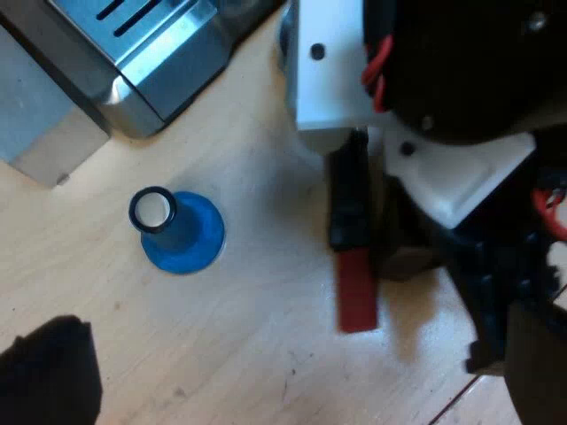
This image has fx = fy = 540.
### Compute the depth of the espresso machine at pixel [141, 53] in camera coordinates.
[1] 0.880 metres [2] 0.303 metres [3] 0.517 metres
[2] 0.303 metres

### How far is the surface at [198, 44] beyond the surface at [330, 77] as seen from the camera?
[1] 0.080 metres [2] 0.237 metres [3] 0.137 metres
[3] 0.137 metres

### camera to the blue tamper at pixel [177, 228] longer than camera to the surface at [105, 128]?
[1] No [2] Yes
[1] No

### Where along the depth axis is the surface at [8, 97], counting from the camera?
[1] 0.307 metres [2] 0.163 metres
[1] 0.307 metres

